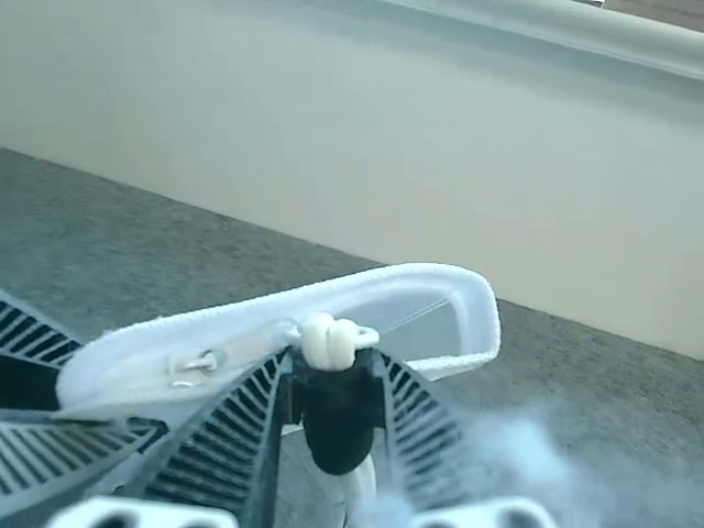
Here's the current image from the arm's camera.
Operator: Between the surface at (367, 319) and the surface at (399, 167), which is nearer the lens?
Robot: the surface at (367, 319)
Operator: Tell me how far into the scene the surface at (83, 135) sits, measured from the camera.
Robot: approximately 54.1 cm
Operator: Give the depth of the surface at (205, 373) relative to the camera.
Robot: approximately 13.9 cm
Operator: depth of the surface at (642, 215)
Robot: approximately 47.5 cm
